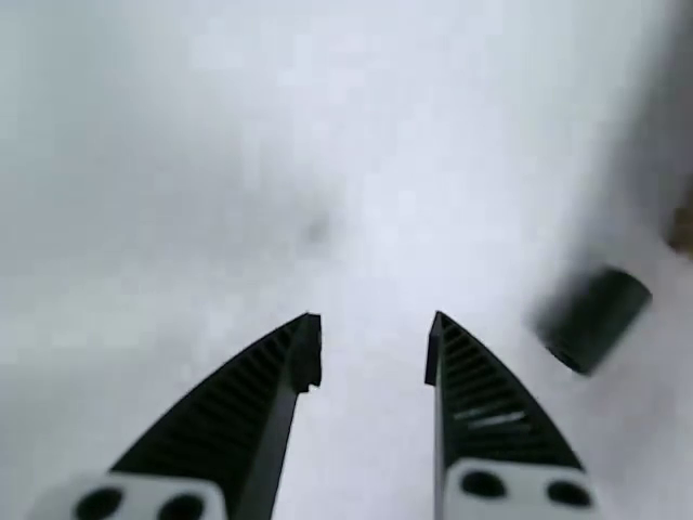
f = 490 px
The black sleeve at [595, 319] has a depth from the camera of 6.9 inches.
